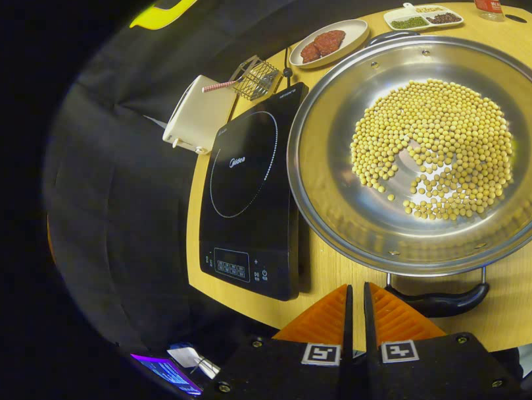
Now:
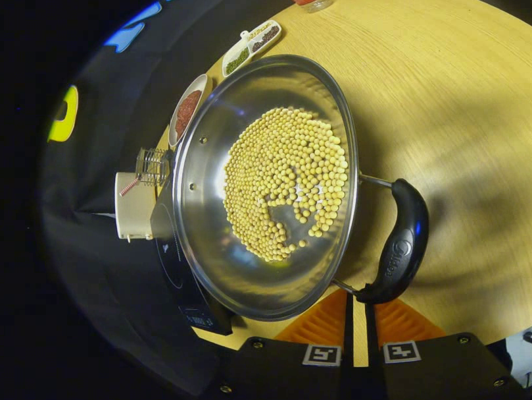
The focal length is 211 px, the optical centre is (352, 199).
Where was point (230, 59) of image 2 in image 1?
[395, 19]
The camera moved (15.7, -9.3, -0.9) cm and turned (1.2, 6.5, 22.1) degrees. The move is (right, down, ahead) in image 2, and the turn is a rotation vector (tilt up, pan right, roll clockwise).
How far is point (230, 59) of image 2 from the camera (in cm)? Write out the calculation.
Same point in image 1: (395, 19)
Lens distortion: too large to triangulate
Estimated depth ≈ 30.4 cm
